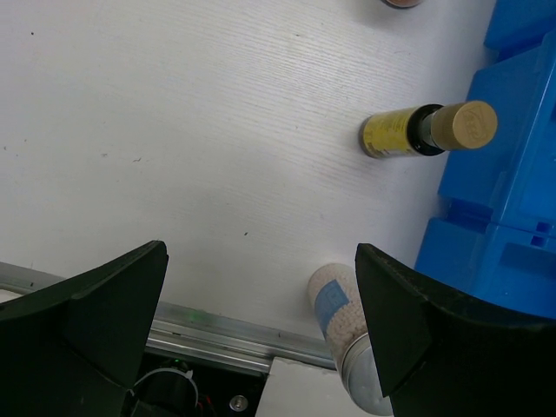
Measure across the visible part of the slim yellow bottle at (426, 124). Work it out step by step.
Actual size ≈ 3.4 cm
Edge pixels: (424, 106), (432, 155)
Size in pixels = √((432 - 424)² + (155 - 106)²) = 50 px
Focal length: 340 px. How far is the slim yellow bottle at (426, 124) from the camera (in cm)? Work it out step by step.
Depth = focal length × actual size / size in pixels = 340 × 3.4 / 50 = 23.1 cm
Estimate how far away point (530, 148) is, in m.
0.242
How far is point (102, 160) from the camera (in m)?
0.331
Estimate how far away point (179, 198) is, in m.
0.342
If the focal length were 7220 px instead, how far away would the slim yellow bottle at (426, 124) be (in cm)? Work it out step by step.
Depth = focal length × actual size / size in pixels = 7220 × 3.4 / 50 = 491.0 cm
